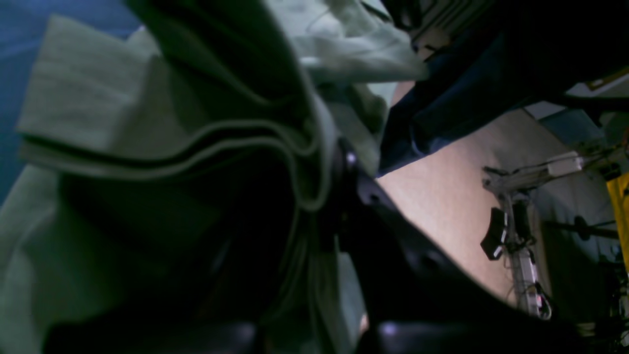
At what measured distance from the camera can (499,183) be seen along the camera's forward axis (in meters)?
1.69

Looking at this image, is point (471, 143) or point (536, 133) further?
point (536, 133)

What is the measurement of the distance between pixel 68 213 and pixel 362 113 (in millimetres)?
197

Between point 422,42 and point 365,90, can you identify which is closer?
point 365,90

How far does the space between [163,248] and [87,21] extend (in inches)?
6.01

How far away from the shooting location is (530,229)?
1736mm

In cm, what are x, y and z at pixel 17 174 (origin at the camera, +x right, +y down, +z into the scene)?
(-14.4, -0.3, 12.4)

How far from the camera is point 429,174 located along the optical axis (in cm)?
143.7

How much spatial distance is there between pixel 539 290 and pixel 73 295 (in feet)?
6.43

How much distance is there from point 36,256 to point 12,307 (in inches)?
0.73

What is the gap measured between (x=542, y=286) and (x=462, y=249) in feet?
2.35

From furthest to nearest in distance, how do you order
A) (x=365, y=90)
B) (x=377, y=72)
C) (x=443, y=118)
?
(x=443, y=118), (x=365, y=90), (x=377, y=72)

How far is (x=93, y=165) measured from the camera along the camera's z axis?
4.36 inches

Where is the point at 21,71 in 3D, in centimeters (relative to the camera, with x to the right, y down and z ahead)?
(-15.8, -5.8, 13.8)

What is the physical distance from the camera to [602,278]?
2026mm

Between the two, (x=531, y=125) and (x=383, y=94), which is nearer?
(x=383, y=94)

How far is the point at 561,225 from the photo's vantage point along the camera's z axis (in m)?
1.94

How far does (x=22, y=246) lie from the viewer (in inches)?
3.99

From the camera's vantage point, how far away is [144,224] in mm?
120

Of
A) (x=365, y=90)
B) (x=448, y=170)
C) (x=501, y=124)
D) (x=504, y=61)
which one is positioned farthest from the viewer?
(x=501, y=124)

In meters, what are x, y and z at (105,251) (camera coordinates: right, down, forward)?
(-0.093, 0.031, 0.115)

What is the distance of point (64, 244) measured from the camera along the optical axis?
0.353 ft

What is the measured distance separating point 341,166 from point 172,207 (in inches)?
3.24
